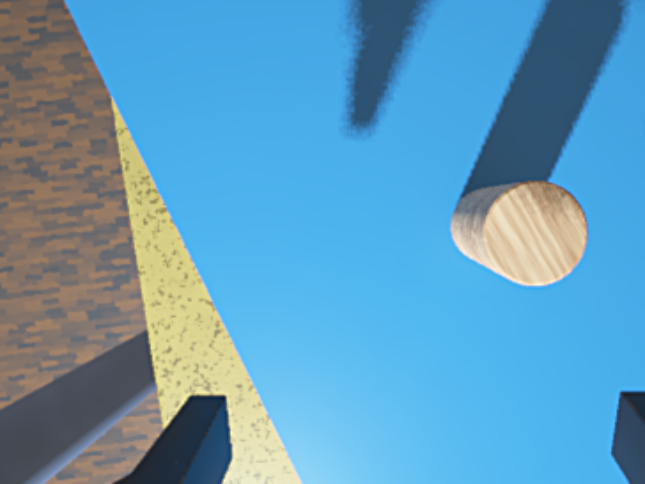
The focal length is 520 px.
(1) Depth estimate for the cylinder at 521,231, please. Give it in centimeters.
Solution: 14.3
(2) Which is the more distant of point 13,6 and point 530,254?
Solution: point 13,6
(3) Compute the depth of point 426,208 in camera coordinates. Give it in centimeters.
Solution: 21.1
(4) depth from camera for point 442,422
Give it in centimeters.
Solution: 21.6
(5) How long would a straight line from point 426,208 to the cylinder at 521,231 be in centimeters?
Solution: 7.0
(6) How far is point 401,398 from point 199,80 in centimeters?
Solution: 15.4
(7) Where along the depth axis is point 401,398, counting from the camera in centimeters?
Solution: 21.7
